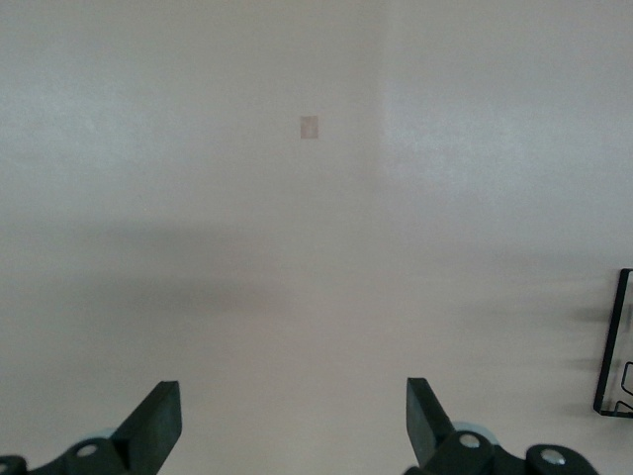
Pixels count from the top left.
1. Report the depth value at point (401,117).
0.52 metres
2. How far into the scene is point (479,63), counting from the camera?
0.50 metres
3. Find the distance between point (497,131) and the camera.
0.52 metres
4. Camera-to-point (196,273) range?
0.55 metres
